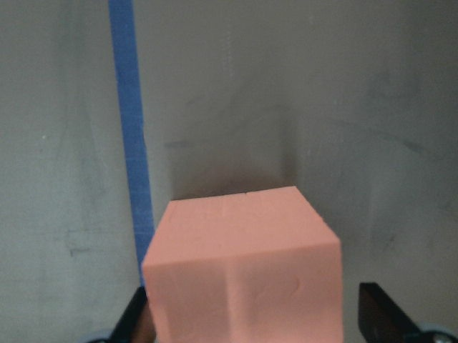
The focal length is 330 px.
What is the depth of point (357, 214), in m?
0.164
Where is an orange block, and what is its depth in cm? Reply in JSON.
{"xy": [242, 268], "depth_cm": 10.1}
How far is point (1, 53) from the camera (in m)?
0.137
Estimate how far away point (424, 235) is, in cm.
16.8
